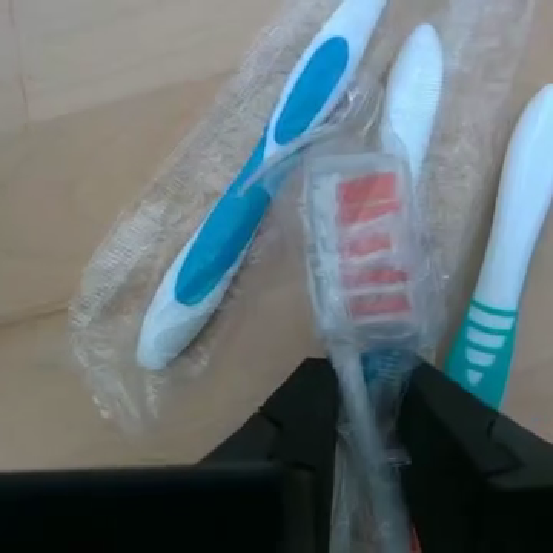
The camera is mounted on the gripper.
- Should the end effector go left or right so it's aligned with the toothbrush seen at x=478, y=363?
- The answer is right.
